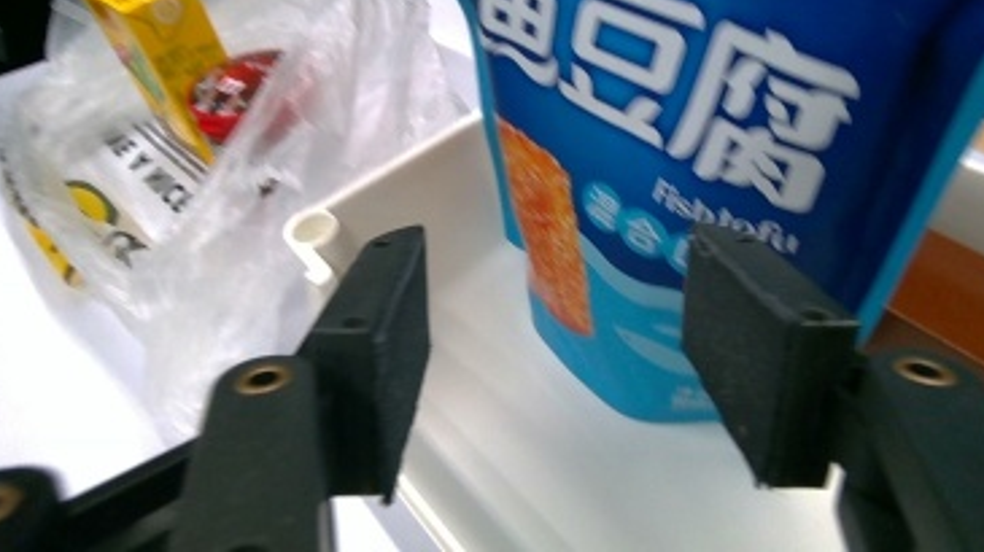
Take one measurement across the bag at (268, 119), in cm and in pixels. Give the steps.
Real size ~ 22.2 cm
Opposite edges: (61, 254), (427, 17)
Size in pixels = sqrt((427 - 61)**2 + (254 - 17)**2) = 436 px
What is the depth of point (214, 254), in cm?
23.3
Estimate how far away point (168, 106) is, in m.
0.346
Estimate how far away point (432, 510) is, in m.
0.216
